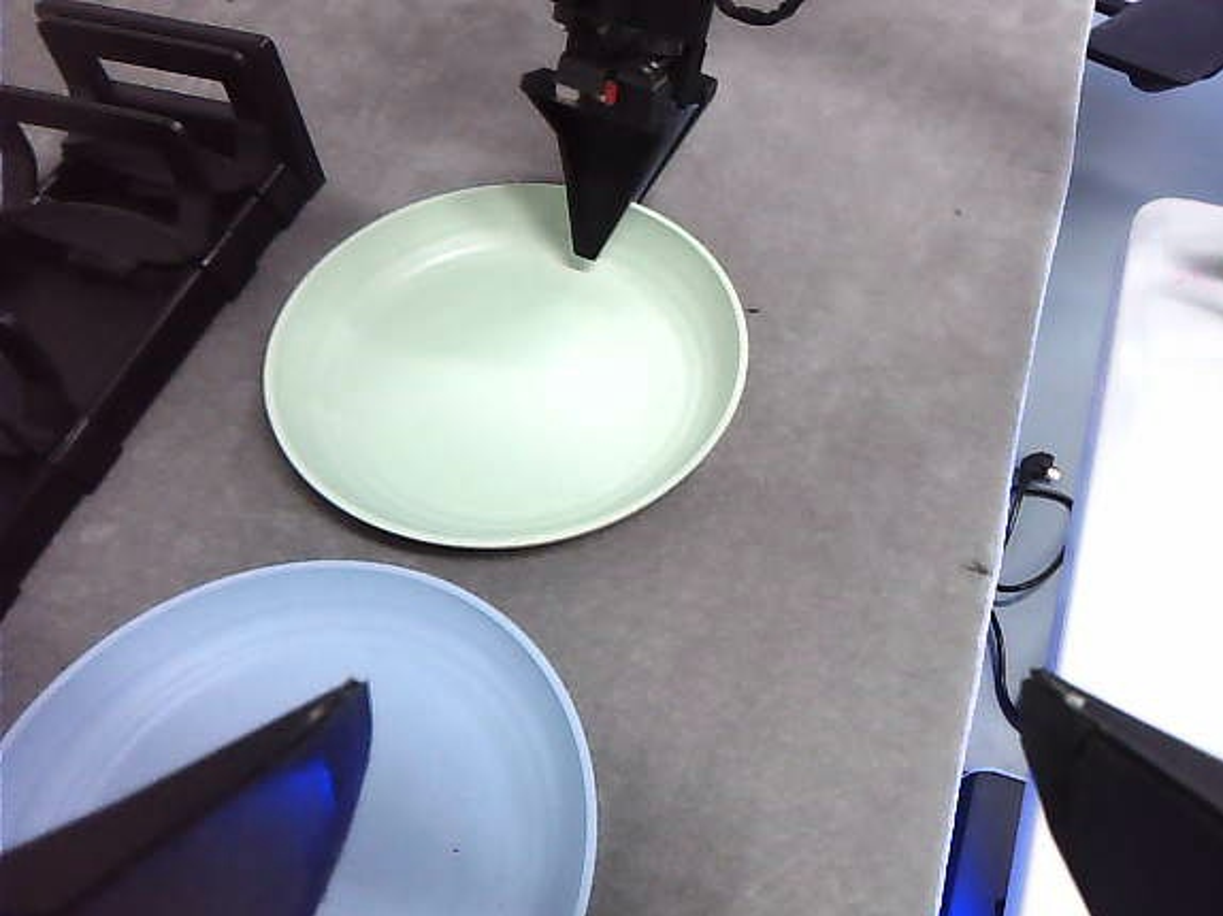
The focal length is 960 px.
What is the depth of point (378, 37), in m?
0.56
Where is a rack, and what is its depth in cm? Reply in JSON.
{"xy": [128, 192], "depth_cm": 46.0}
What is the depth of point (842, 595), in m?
0.37
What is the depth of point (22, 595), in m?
0.37
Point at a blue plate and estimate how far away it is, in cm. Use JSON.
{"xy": [461, 735], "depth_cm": 33.6}
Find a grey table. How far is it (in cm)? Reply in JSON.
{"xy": [853, 424], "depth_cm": 41.7}
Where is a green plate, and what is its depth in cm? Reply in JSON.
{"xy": [469, 386], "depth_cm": 42.2}
